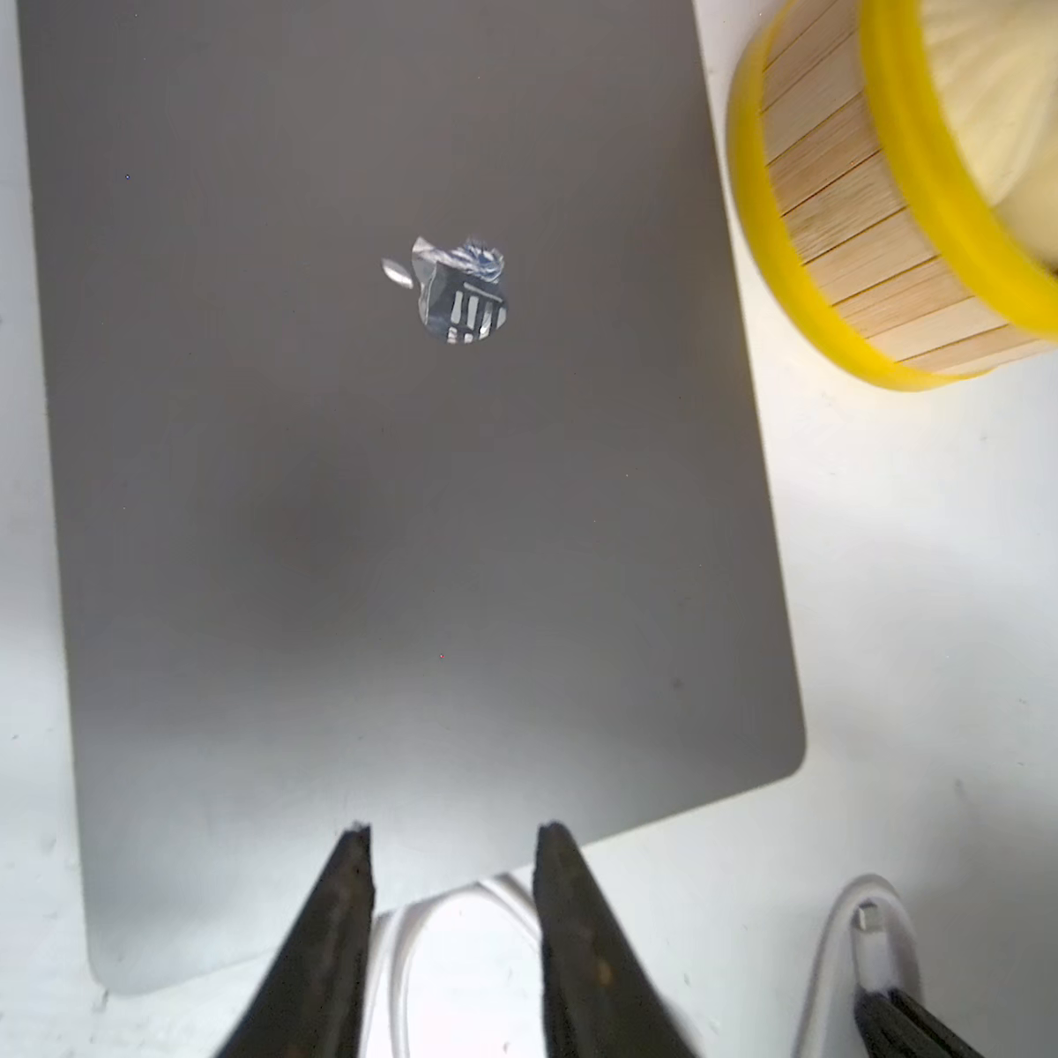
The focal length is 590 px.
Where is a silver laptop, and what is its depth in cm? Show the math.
Position in the image: (425, 607)
Endpoints: (56, 497), (759, 445)
Size in pixels = √((759 - 56)² + (497 - 445)²) = 705 px
Real size ≈ 20.8 cm
Depth = focal length × real size / size in pixels = 590 × 20.8 / 705 = 17.4 cm
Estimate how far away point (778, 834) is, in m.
0.205
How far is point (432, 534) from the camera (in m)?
0.164
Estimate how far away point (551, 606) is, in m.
0.174
